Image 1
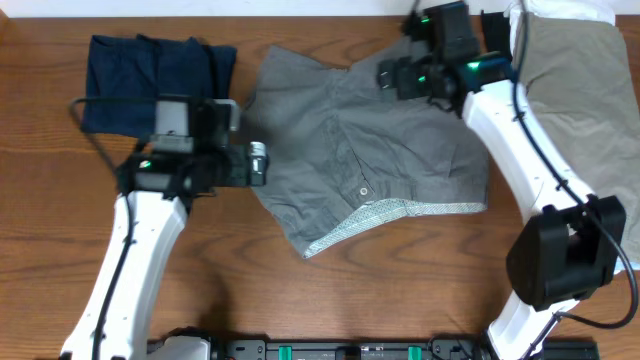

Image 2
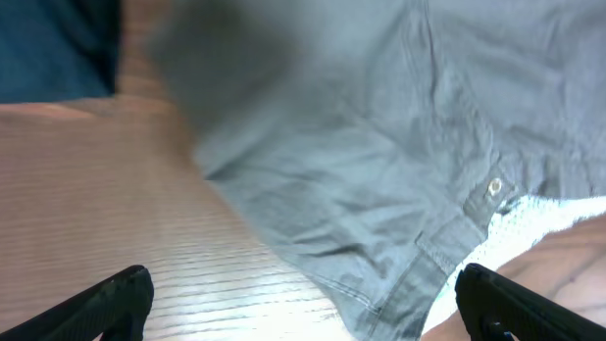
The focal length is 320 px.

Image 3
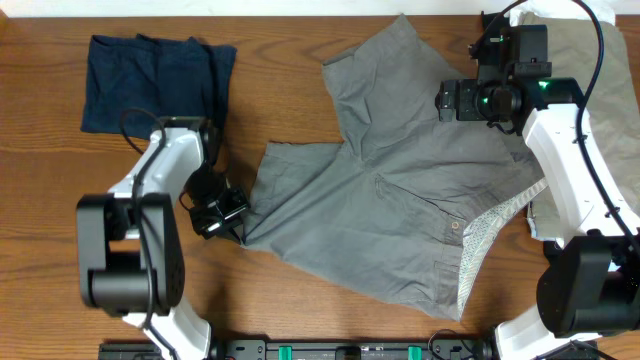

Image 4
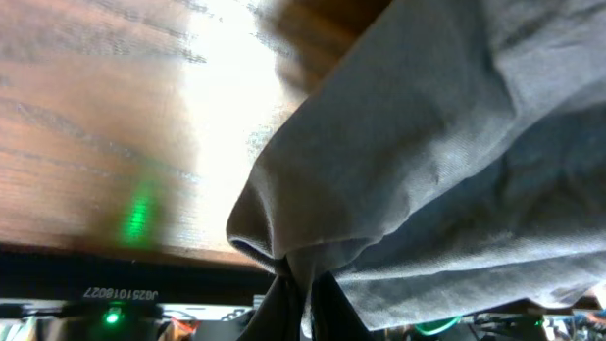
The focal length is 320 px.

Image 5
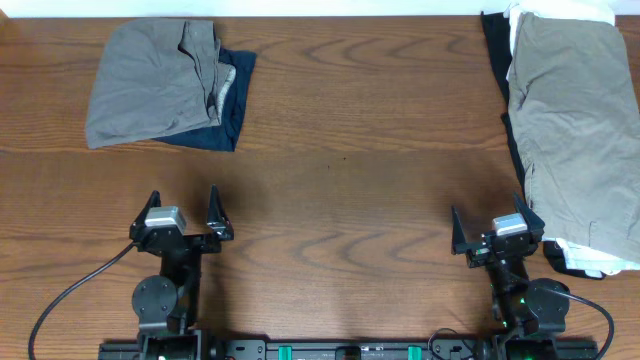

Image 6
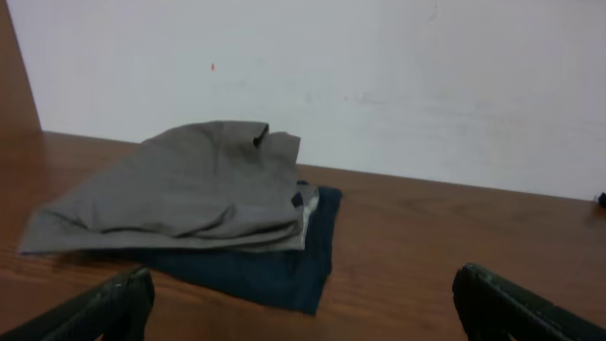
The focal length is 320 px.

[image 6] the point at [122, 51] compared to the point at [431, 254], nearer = point at [431, 254]
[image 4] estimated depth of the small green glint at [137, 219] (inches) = 6.8
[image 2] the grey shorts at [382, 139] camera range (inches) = 11.0
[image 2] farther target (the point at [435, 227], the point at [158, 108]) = point at [435, 227]
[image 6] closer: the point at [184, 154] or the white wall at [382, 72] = point at [184, 154]
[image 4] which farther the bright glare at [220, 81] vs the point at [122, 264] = point at [122, 264]
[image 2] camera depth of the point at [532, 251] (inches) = 12.3
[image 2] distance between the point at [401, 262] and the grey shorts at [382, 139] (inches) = 4.3
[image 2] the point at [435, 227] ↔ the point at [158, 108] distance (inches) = 10.1
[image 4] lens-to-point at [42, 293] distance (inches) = 8.4
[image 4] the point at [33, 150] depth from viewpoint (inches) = 4.7
